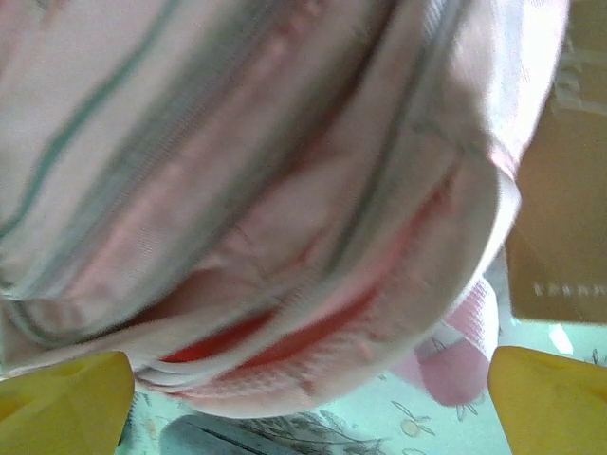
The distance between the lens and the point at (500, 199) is 3.7 inches.
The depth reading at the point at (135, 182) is 6.1 inches.
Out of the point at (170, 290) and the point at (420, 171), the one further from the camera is the point at (170, 290).
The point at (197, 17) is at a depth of 5.4 inches.
